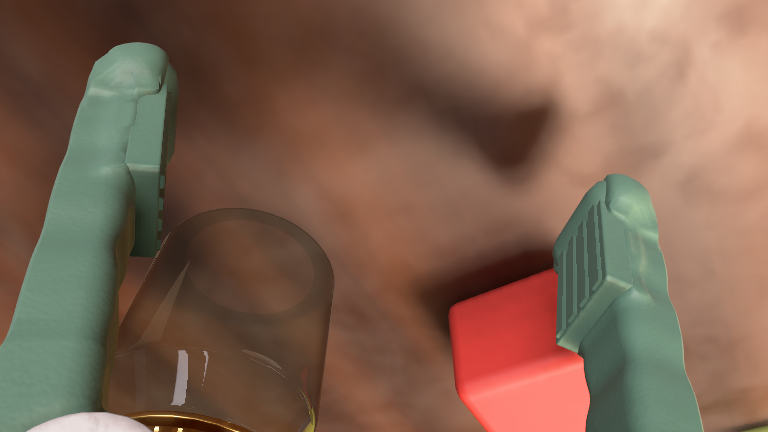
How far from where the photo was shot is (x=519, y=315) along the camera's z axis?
17.8 centimetres

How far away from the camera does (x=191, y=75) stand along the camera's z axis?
149 millimetres

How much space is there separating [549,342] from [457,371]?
0.030 meters

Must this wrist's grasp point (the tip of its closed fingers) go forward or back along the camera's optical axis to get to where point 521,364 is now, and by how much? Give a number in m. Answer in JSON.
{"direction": "forward", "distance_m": 0.029}

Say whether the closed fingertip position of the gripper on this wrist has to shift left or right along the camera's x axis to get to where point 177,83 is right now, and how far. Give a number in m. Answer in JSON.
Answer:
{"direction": "left", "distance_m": 0.044}

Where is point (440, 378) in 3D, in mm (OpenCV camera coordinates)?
(23, 67, 228)

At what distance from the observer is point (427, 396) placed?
0.236 metres

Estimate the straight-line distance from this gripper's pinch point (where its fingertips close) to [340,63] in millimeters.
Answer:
32

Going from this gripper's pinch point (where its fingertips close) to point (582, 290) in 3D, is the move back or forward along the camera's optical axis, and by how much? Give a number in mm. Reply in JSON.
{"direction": "back", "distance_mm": 22}

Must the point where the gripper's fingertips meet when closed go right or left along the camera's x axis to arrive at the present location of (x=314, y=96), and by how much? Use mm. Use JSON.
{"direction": "left", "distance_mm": 19}

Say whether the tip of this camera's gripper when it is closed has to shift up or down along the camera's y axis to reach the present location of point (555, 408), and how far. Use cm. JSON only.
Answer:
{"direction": "down", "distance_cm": 7.3}

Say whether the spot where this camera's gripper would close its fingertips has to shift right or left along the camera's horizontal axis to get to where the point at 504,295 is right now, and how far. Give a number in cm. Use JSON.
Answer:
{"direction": "right", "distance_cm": 4.1}

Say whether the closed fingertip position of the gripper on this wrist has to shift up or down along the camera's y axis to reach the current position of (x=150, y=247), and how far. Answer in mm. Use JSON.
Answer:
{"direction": "down", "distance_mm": 19}

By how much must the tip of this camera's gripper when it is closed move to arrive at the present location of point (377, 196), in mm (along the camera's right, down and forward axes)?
(-2, 7, 37)

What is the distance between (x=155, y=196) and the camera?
0.314 feet

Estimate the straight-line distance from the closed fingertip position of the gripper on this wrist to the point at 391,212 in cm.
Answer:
4.2

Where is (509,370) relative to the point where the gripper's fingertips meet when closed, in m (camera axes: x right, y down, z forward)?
(0.037, 0.059, 0.030)

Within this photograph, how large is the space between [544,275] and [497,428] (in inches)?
2.05

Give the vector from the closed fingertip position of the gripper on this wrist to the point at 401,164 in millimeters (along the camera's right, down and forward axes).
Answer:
(5, -2, 29)

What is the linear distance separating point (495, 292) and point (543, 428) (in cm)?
4.6
